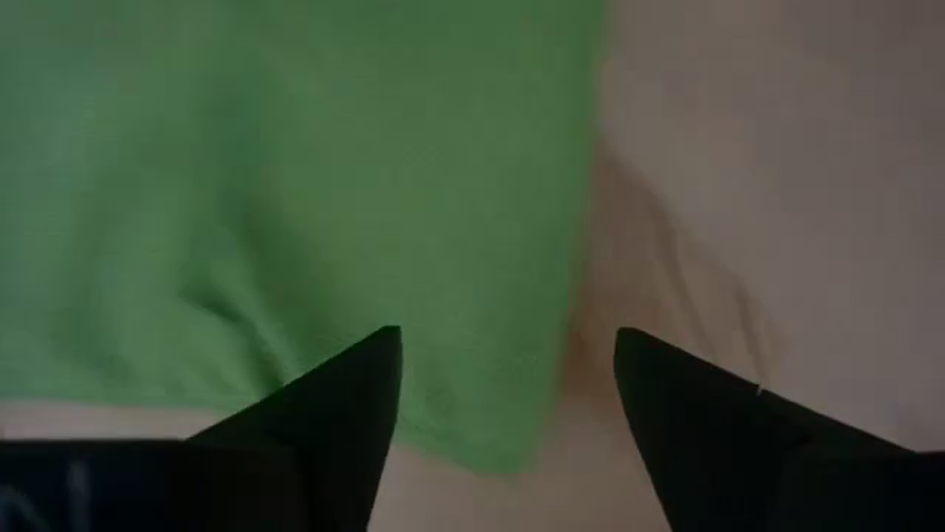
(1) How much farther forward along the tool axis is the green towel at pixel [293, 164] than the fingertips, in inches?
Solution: 2.5 in ahead.
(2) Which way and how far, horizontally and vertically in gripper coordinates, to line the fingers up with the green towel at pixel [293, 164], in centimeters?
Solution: Shift 7.1 cm to the left and 3.4 cm up.
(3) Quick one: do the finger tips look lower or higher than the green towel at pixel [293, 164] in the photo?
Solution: The finger tips are lower in the photo.
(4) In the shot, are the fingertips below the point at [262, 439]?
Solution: No.
